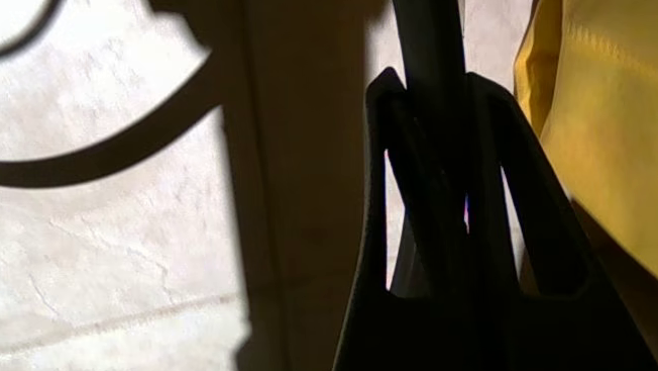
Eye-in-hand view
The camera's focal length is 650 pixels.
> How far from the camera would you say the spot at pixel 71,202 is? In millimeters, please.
364 mm
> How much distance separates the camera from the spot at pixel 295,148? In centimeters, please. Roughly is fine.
38 cm
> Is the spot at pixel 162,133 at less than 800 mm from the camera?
yep
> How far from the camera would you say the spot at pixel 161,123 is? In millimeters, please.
349 mm
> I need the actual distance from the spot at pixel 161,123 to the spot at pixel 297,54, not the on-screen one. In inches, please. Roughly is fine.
3 in
